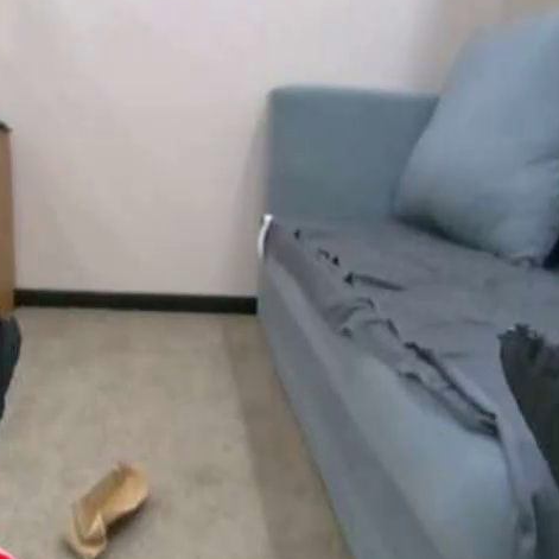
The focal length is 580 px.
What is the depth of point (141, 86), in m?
1.848
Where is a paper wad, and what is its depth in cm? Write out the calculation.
Pixel: (120, 493)
Endpoints: (73, 548), (135, 470)
Size in pixels = sqrt((135 - 73)^2 + (548 - 470)^2) = 100 px
Real size ≈ 15.5 cm
Depth = focal length * real size / size in pixels = 580 * 15.5 / 100 = 89.9 cm
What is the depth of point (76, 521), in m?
0.896
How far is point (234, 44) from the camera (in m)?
1.843
